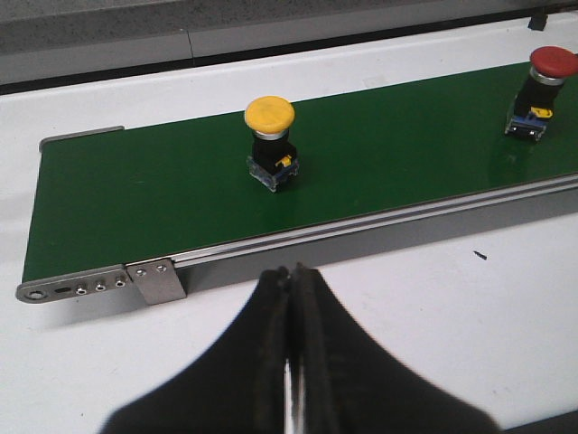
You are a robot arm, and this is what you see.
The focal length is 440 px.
Point (90, 80) is more remote from the camera than point (34, 290) by 25.9 cm.
The distance separating the yellow button at (272, 141) and point (307, 42) is roughly 32.5 cm.
Behind point (212, 387), at a greater camera distance, sits the yellow button at (272, 141), by 28.2 cm.
